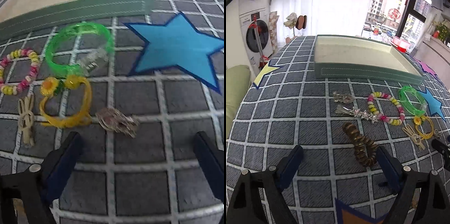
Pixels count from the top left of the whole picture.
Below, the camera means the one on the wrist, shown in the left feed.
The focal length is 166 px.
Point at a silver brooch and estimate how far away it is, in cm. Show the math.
Pixel: (118, 120)
Endpoints: (95, 115), (137, 126)
Apparent size = √((137 - 95)² + (126 - 115)²) = 43 px
True size ≈ 3.5 cm
Depth = focal length × true size / apparent size = 166 × 3.5 / 43 = 13.5 cm
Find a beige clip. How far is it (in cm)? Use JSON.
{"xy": [27, 119], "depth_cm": 12.4}
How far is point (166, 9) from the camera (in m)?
0.216
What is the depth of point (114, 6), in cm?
19.0
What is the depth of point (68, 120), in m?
0.122
